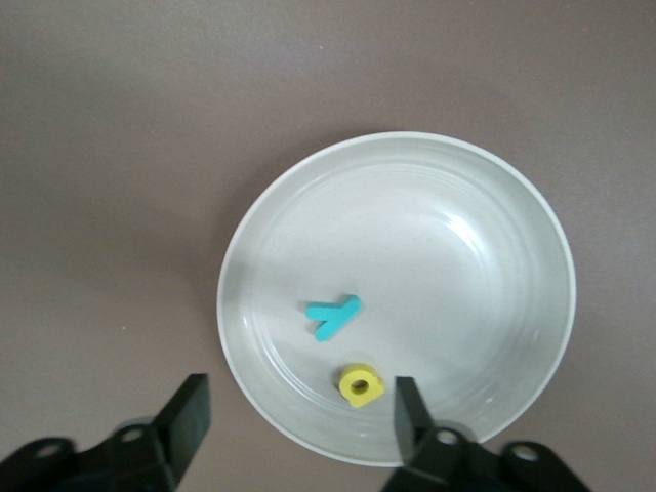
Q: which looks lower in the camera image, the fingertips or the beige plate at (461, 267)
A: the fingertips
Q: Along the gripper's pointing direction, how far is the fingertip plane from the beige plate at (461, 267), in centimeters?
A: ~7.5 cm
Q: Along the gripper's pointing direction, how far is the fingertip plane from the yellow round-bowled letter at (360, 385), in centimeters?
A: ~8.6 cm
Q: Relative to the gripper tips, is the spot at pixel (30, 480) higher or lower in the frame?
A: lower
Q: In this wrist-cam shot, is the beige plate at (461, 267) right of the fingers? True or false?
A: true
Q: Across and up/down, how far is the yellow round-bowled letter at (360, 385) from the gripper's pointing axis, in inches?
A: 1.2 in right / 1.6 in down
